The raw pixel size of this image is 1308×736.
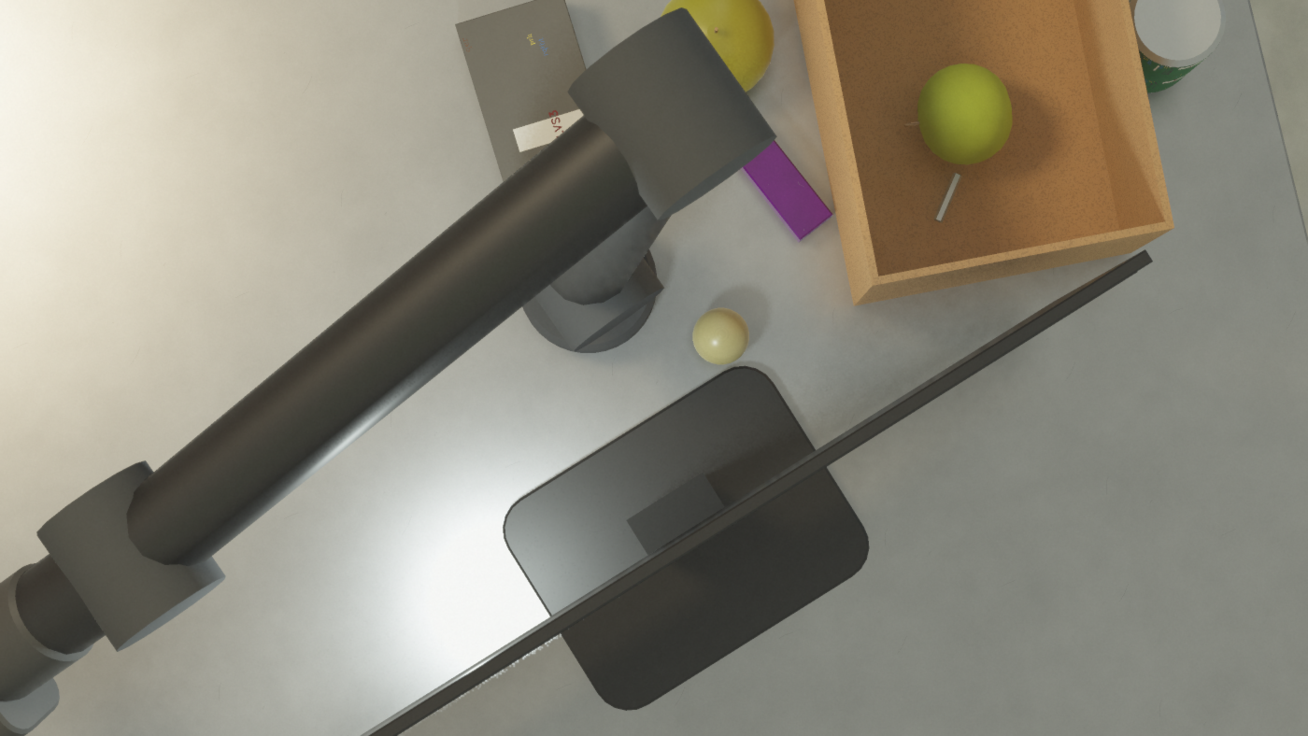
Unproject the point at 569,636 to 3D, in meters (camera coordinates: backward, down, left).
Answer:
(-2.015, 0.188, 0.059)

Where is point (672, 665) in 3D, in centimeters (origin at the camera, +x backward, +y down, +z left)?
(-201.3, 20.8, -1.3)

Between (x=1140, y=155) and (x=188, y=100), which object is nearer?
(x=1140, y=155)

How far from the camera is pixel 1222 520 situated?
202.9 cm

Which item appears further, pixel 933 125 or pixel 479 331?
pixel 933 125

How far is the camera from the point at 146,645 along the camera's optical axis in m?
2.024

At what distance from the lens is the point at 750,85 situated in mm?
2000

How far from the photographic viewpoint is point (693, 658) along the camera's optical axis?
2.014 meters

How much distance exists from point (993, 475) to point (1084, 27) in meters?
0.322

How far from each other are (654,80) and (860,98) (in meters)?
0.627

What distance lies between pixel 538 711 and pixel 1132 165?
558mm

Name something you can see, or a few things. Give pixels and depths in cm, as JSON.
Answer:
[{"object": "can", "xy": [1174, 36], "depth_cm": 192.6}]

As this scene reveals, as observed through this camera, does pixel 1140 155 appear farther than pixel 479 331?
Yes

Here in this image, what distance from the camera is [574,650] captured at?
201.4 centimetres

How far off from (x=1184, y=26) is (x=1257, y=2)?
99.5 cm

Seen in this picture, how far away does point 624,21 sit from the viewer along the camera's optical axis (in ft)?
6.722

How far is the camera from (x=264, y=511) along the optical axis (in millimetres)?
1594

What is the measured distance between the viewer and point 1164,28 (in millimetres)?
1926
